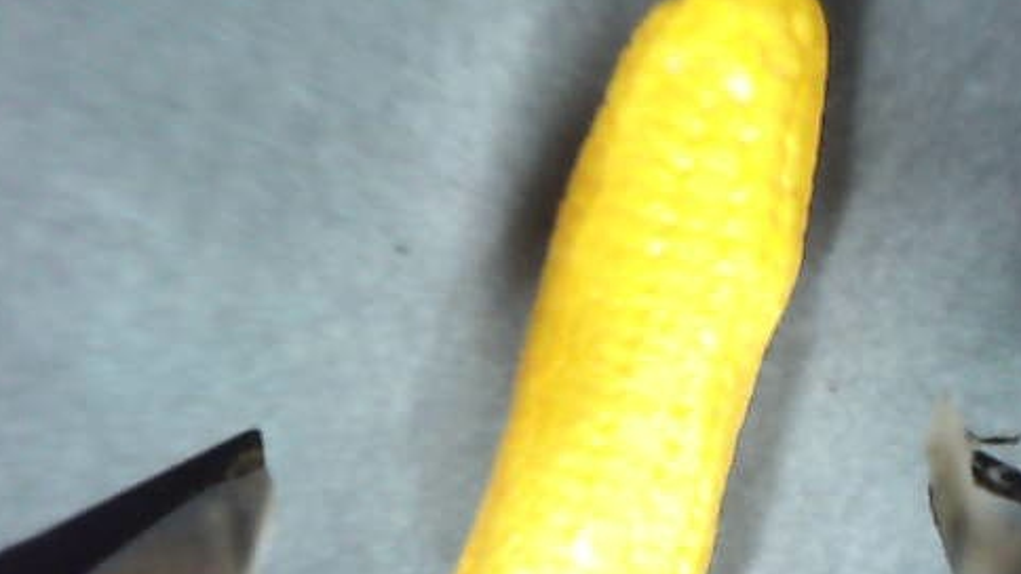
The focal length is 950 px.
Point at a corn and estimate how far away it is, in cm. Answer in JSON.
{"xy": [646, 383], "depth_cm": 13.9}
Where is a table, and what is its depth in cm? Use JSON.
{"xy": [171, 89], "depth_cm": 17.4}
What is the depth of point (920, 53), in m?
0.156
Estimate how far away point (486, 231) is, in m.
0.171
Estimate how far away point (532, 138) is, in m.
0.167
